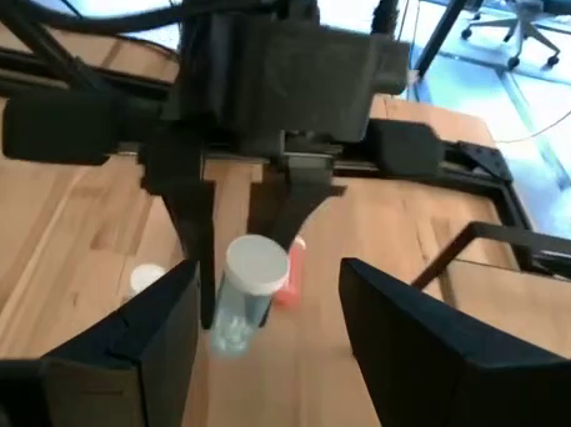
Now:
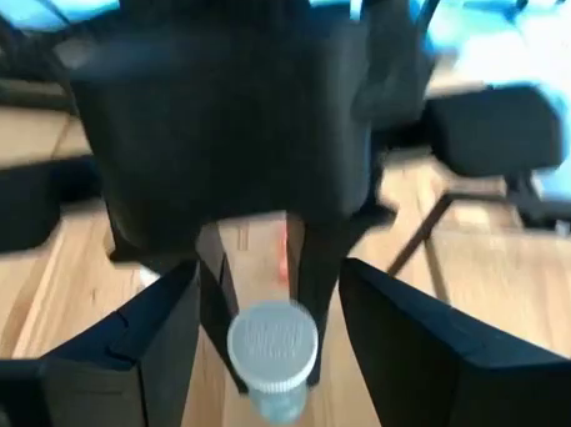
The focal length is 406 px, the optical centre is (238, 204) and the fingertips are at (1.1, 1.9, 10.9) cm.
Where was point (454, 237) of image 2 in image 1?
[470, 272]
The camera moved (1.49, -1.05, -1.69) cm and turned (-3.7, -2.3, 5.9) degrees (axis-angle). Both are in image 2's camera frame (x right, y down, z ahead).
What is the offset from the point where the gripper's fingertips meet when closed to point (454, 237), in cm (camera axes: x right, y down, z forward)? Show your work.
Match in image 1: (470, 272)
Lens distortion: small
Without the rotation = (470, 272) rotated by (3.7, 2.3, -5.9) degrees = (495, 221)
Shift in x = 495 − 454 = 41 px
Pixels from centre = 495 − 238 = 257 px
Depth = (focal length × move right − pixels from centre × move ahead) ÷ shift = (406 × 1.49 − 257 × (-1.69)) ÷ 41 = (604.94 − (-434.33)) ÷ 41 = 1039.27 ÷ 41 = 25.3 cm
Right of the camera = (x − centre x) × depth ÷ focal length = (454 − 238) × 25.3 ÷ 406 = 13.5 cm
Down from the camera = (y − centre y) × depth ÷ focal length = (237 − 204) × 25.3 ÷ 406 = 2.1 cm
From the fingertips = (right, down, depth) − fingertips = (13.5, 2.1, 25.3) − (1.1, 1.9, 10.9) = (12.4, 0.2, 14.4) cm
Is that point where the fingertips would close? no
